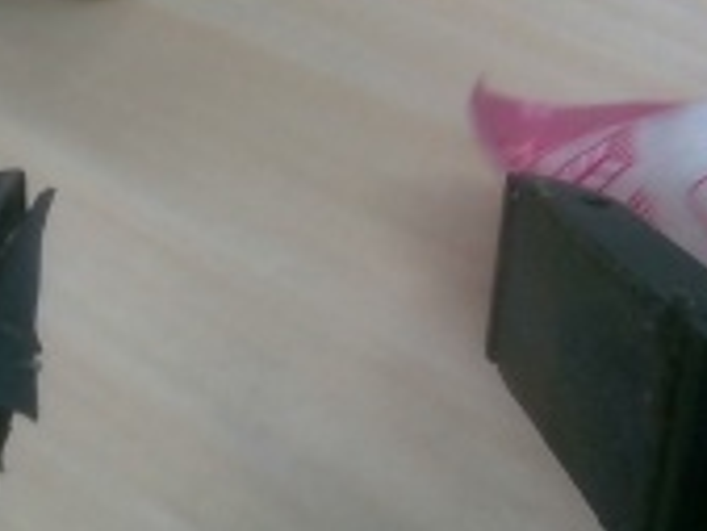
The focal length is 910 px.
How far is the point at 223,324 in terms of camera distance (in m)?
0.170

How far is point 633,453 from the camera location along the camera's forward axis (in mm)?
78

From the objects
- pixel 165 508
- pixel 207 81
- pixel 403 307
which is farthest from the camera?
pixel 207 81

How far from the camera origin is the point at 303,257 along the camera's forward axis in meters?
0.179

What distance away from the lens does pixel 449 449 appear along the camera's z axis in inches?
6.23

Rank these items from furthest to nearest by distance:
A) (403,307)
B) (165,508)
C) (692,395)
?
(403,307), (165,508), (692,395)

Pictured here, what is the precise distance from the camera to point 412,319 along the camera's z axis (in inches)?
6.75

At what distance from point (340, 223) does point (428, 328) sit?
0.091ft

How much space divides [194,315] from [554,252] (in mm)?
95

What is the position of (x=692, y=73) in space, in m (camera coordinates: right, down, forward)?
(0.070, -0.041, 0.205)

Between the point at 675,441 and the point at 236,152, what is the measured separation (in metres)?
0.133

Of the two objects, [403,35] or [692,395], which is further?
[403,35]

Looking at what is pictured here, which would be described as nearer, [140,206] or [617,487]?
[617,487]

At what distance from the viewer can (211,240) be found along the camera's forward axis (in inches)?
7.11

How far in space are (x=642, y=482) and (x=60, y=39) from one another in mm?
180

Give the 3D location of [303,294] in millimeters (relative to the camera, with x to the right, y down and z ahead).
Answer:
(-10, 5, 174)

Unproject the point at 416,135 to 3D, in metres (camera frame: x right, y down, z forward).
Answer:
(0.012, -0.028, 0.196)

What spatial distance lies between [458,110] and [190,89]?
0.059m

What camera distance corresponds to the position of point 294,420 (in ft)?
0.526

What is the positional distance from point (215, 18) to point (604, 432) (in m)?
0.162

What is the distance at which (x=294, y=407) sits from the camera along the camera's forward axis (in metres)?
0.162

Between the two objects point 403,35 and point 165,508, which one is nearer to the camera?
point 165,508

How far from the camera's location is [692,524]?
77mm
